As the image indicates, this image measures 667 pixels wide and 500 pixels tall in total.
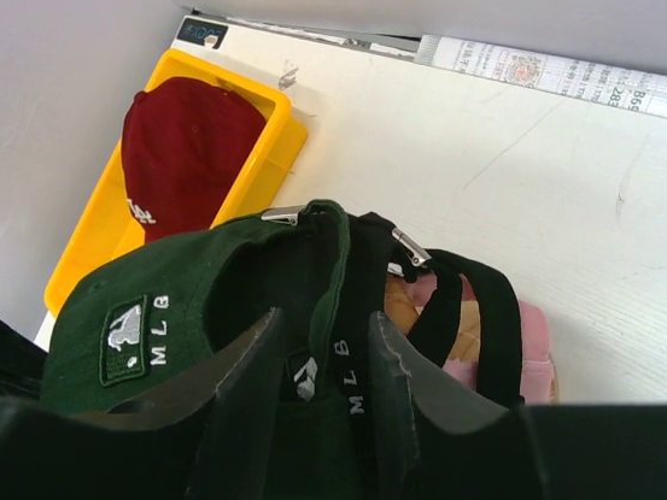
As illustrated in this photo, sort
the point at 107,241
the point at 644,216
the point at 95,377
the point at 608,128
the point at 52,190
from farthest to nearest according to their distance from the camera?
the point at 52,190 > the point at 107,241 > the point at 608,128 > the point at 644,216 > the point at 95,377

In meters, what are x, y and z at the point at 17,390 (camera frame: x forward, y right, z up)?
(0.190, -0.128, -0.057)

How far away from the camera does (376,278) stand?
6.71 inches

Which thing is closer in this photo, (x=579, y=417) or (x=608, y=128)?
(x=579, y=417)

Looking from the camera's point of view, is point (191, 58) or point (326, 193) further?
point (191, 58)

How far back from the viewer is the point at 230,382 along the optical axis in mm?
88

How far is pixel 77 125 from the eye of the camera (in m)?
0.710

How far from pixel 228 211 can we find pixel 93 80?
393 millimetres

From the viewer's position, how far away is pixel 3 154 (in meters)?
0.657

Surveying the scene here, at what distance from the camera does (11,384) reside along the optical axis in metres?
0.188

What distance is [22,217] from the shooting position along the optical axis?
2.307ft

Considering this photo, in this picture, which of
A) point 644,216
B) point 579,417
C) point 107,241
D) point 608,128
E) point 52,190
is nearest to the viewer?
point 579,417

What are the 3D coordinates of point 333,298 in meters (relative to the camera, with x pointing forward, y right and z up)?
(0.158, 0.000, -0.016)

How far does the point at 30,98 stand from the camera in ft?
2.146

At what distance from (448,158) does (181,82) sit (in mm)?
301

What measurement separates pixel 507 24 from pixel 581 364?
285mm

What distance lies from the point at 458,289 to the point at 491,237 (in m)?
0.221

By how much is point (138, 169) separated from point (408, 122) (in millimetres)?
288

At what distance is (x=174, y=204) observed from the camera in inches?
20.14

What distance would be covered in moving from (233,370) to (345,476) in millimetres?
69

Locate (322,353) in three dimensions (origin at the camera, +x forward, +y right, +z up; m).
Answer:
(0.153, -0.004, -0.034)

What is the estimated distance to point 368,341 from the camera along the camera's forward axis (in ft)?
0.504
